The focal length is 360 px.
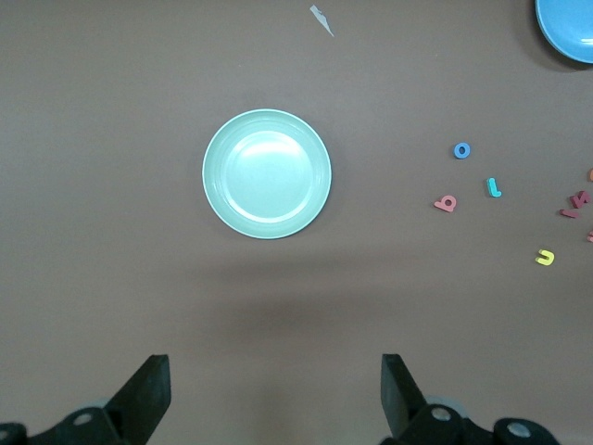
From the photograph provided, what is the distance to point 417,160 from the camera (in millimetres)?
573

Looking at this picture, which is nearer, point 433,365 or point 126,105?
point 126,105

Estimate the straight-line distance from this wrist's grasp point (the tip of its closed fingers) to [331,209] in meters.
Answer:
0.433

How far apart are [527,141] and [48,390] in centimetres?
91.3

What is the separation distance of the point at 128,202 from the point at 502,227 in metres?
0.615

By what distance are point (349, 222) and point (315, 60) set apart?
25.8 centimetres

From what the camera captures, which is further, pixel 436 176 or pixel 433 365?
pixel 433 365

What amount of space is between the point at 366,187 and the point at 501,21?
1.063 ft

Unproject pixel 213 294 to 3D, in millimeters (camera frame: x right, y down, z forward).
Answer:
(-144, 114, 602)

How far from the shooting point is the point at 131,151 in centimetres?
57.1

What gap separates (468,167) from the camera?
0.575 meters

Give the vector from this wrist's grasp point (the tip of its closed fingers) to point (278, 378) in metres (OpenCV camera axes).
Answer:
(-0.026, 0.202, 0.458)

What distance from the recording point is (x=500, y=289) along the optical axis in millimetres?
602

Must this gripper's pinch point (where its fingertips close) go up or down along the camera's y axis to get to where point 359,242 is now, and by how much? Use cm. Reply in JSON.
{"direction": "up", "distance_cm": 3.6}

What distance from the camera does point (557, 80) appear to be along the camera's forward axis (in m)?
0.556

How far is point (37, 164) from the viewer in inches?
22.58

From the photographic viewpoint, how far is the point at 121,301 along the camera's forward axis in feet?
1.983

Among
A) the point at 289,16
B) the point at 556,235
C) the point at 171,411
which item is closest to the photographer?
the point at 289,16

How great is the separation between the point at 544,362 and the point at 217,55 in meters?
0.749

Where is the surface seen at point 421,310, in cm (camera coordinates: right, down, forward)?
(20.6, 14.1, 60.6)

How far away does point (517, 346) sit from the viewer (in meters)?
0.615

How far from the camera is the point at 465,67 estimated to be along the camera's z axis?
554 mm

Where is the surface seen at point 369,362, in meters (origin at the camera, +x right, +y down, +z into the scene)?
(0.121, 0.236, 0.619)

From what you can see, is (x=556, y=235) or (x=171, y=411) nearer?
(x=556, y=235)

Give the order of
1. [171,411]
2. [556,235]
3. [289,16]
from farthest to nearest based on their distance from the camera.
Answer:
[171,411] → [556,235] → [289,16]

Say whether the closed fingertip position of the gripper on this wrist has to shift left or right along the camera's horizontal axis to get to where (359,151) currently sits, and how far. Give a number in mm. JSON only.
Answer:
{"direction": "right", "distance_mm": 107}

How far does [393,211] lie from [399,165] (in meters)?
0.075
